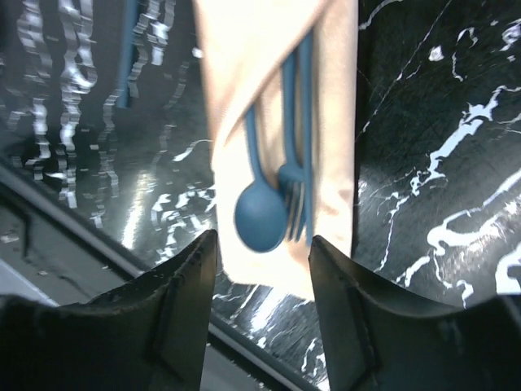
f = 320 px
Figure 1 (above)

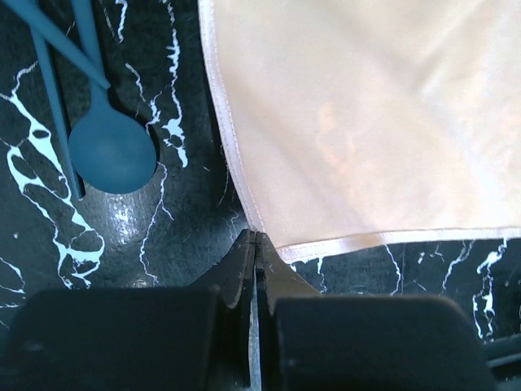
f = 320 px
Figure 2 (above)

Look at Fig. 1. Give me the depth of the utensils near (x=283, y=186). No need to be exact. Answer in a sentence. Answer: The utensils near (x=283, y=186) sit about 200 mm away.
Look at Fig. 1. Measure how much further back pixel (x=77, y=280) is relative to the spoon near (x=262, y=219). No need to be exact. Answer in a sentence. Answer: Pixel (x=77, y=280) is 157 mm farther back.
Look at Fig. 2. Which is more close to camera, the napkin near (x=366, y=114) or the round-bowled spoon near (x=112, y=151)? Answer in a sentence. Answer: The round-bowled spoon is closer to the camera.
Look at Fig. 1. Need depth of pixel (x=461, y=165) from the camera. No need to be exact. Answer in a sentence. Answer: It's 169 mm away.
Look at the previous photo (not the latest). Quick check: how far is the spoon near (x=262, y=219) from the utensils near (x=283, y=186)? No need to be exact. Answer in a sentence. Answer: I get 24 mm.
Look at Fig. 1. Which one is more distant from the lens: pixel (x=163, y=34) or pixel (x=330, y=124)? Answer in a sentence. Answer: That would be pixel (x=163, y=34).
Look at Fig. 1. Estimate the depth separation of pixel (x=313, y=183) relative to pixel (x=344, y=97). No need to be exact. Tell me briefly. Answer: 28 mm more distance.
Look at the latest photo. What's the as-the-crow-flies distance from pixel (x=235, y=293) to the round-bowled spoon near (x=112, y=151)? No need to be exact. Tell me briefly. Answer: Around 117 mm, point to point.
